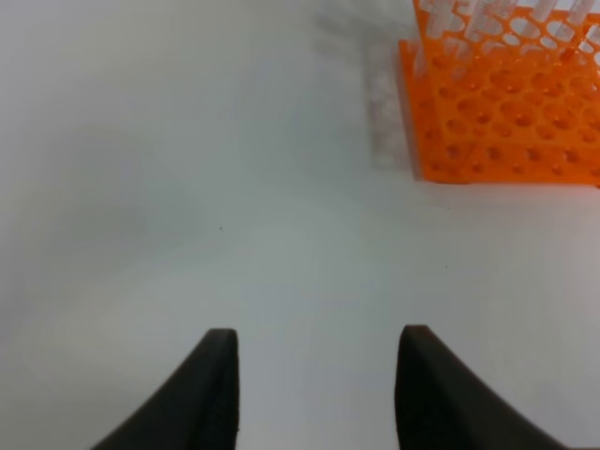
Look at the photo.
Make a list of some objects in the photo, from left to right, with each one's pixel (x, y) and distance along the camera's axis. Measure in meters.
- clear plastic test tube: [476, 17]; 0.513 m
- orange test tube rack: [502, 91]; 0.466 m

